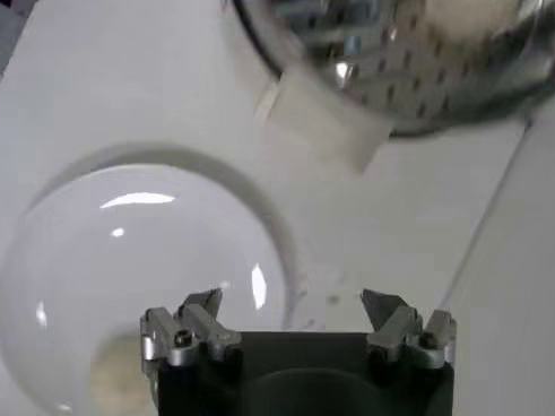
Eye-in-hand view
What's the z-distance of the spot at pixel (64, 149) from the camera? The z-distance from the camera to the spot at pixel (64, 149) is 401 millimeters.
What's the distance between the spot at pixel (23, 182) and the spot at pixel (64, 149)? The spot at pixel (64, 149) lies at a distance from the spot at pixel (23, 182) of about 57 millimeters.
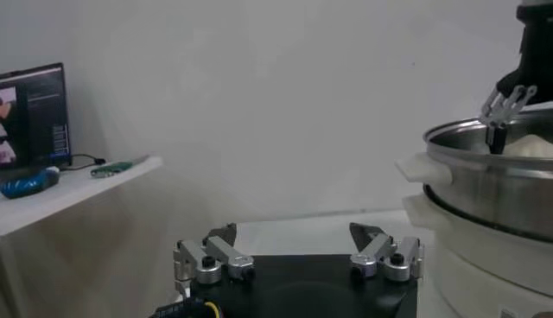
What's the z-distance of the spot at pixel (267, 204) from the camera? The z-distance from the camera to the spot at pixel (267, 204) is 732 millimeters.
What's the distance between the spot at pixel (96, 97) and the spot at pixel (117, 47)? The spot at pixel (117, 47) lies at a distance from the spot at pixel (96, 97) of about 148 millimeters.
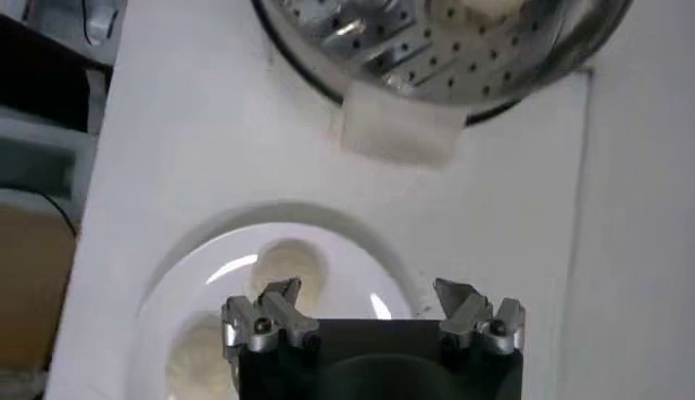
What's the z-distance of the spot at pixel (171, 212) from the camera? The z-distance from the camera to the spot at pixel (171, 212) is 399 millimeters.
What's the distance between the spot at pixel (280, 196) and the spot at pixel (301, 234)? The spot at pixel (301, 234) lies at a distance from the spot at pixel (280, 196) of about 53 millimeters.
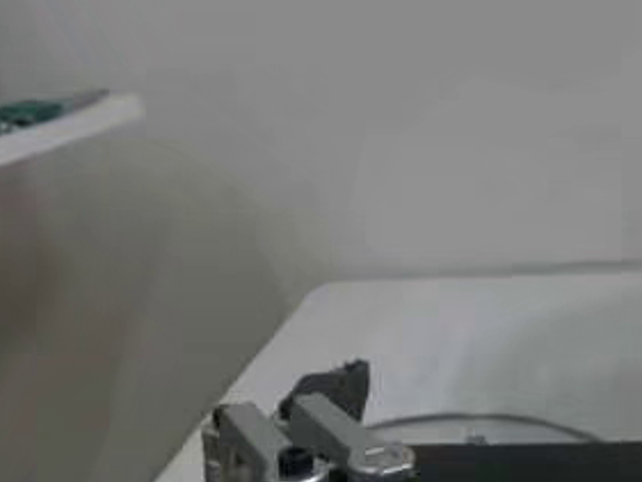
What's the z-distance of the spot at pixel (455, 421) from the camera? The z-distance from the camera to the spot at pixel (455, 421) is 499 millimeters.
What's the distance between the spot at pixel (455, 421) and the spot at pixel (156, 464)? The spot at pixel (156, 464) lies at a distance from the spot at pixel (455, 421) of about 552 millimeters.
